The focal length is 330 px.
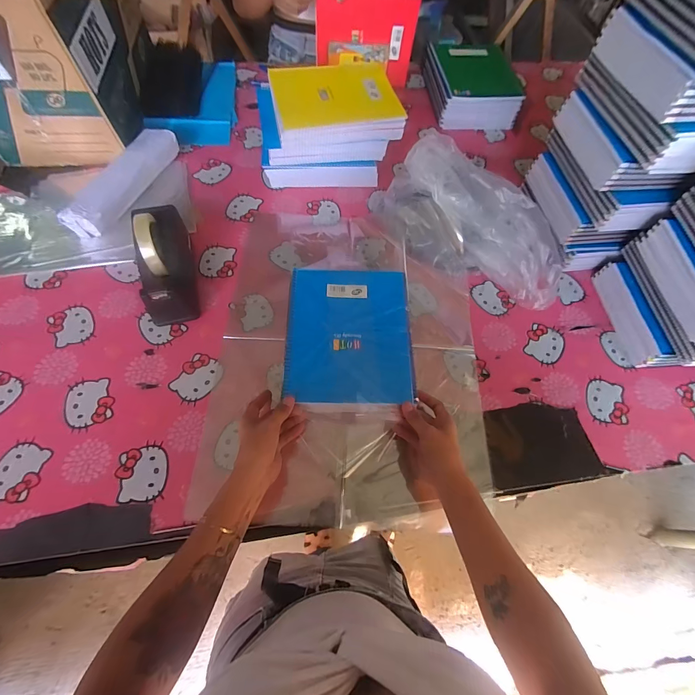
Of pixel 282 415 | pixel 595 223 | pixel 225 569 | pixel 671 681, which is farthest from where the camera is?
pixel 671 681

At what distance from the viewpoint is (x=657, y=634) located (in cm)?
126.1

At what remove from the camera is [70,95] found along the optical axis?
2.179 ft

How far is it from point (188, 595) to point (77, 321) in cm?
51.8

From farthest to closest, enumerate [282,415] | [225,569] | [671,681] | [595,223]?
[671,681], [595,223], [282,415], [225,569]

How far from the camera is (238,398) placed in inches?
21.93

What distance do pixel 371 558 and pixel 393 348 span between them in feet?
1.433

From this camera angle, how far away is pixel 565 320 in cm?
67.0

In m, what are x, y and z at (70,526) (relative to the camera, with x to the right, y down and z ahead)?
(-0.393, 0.255, 0.475)

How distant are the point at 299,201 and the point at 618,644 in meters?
1.888

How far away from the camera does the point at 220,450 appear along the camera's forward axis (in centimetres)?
52.3

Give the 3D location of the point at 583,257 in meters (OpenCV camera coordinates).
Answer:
(0.493, -0.187, 0.696)

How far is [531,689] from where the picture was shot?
0.327 metres

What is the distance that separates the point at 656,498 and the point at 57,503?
206.5 centimetres

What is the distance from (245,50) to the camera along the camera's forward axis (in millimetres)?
2002

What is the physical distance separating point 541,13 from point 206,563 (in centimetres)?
294.5

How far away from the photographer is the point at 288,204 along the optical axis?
2.526 ft

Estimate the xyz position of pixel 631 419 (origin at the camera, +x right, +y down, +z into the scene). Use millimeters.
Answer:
(500, 128, 588)

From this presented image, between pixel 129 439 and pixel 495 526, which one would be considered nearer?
pixel 495 526

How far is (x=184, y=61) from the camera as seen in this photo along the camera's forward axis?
95.5cm

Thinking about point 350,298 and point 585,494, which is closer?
point 350,298

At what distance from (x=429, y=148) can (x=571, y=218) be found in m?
0.312
